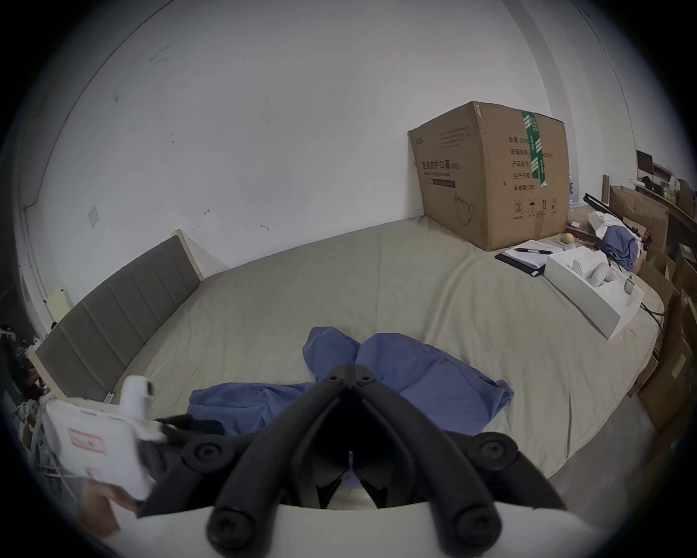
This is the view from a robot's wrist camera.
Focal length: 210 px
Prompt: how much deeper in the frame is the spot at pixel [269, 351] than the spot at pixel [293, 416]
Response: 381 millimetres

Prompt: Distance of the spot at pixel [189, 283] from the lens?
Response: 1044 millimetres

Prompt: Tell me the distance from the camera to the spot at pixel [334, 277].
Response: 691 millimetres

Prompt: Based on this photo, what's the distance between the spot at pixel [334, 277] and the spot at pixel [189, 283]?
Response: 1005 millimetres

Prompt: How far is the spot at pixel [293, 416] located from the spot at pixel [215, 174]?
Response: 1308 millimetres

